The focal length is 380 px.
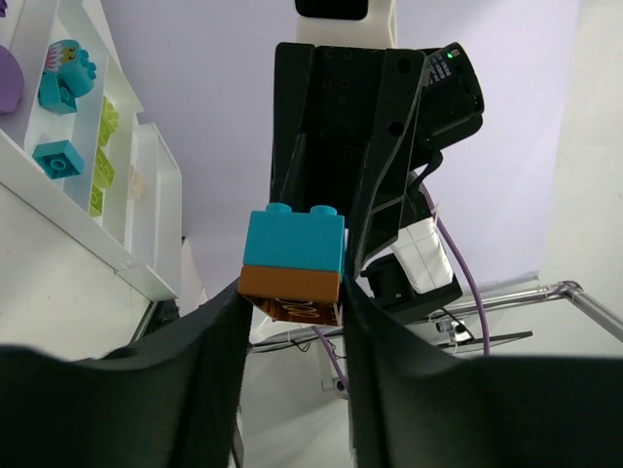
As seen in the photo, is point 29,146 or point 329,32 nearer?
point 329,32

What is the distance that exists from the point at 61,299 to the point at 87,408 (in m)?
0.41

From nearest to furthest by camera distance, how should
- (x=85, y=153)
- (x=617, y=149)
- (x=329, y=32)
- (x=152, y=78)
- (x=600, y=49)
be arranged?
(x=329, y=32), (x=85, y=153), (x=152, y=78), (x=600, y=49), (x=617, y=149)

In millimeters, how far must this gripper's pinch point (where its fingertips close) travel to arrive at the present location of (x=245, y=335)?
31

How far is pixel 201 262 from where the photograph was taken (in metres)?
0.86

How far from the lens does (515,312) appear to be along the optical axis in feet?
3.50

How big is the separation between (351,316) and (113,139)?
55.1 centimetres

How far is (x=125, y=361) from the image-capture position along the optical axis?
6.7 centimetres

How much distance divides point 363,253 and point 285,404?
3.789ft

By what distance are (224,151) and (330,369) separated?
61.2 cm

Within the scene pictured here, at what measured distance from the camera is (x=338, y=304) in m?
0.12

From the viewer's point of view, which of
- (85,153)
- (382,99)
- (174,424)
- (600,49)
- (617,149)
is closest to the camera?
(174,424)

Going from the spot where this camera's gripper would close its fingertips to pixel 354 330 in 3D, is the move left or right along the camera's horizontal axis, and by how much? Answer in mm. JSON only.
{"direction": "right", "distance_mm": 17}

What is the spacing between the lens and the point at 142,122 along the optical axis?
718mm

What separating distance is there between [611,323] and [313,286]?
969 millimetres

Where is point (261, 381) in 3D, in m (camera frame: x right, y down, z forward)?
(-0.149, 0.441, 1.156)

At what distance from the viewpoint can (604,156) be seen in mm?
884

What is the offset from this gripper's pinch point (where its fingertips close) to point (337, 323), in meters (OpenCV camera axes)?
(0.017, 0.018, 0.006)

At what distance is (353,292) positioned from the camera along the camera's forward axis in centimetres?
12.3

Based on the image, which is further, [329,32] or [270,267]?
[329,32]

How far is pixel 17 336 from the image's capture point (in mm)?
316

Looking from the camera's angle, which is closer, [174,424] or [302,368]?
[174,424]

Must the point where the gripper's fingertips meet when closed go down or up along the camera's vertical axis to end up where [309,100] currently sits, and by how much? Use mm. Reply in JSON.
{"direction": "up", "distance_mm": 90}

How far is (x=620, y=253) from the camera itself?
3.350 ft

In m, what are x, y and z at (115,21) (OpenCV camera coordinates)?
(-0.332, -0.364, 0.641)

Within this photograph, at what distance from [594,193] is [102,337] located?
1.08m

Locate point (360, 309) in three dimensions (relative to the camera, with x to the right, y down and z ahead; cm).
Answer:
(1.4, 2.0, 10.7)
